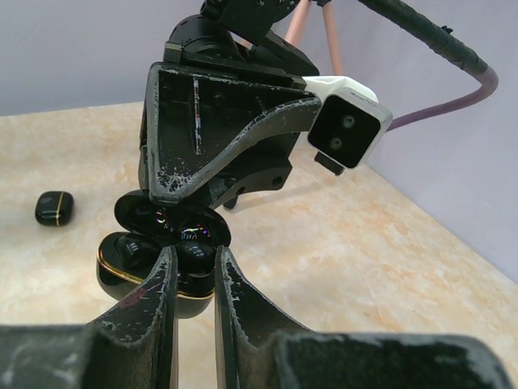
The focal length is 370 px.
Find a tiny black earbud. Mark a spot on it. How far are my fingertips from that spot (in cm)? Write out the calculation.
Where the fingertips would meet: pixel (200, 256), depth ≈ 14.9 cm
Tiny black earbud: pixel (139, 251), depth ≈ 15.7 cm
Forward = object depth - fingertip depth = 15.7 - 14.9 = 0.8 cm
Right of the fingertips ≈ -2.6 cm
Down from the fingertips ≈ -0.1 cm
Total distance = √(forward² + right² + down²) = √(0.8² + (-2.6)² + (-0.1)²) = 2.7 cm
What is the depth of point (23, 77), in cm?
64.8
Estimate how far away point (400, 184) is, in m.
0.659
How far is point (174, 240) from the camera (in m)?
0.164
